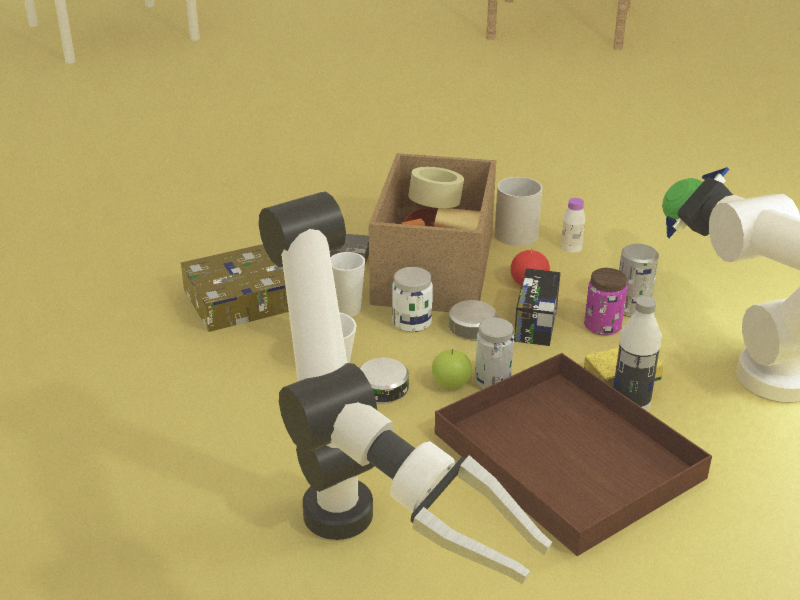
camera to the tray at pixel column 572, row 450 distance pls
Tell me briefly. That's 1.61 meters.
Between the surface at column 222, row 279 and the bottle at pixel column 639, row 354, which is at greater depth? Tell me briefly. The surface at column 222, row 279, I'd say.
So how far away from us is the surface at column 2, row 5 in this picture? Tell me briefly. 3.47 meters from the camera.
